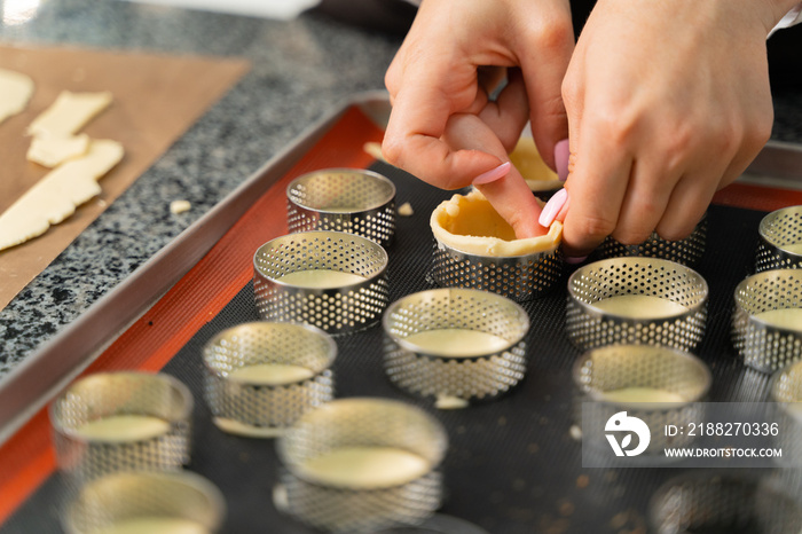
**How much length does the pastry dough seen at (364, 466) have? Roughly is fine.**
50 mm

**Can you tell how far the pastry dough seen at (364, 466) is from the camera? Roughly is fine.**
537 mm

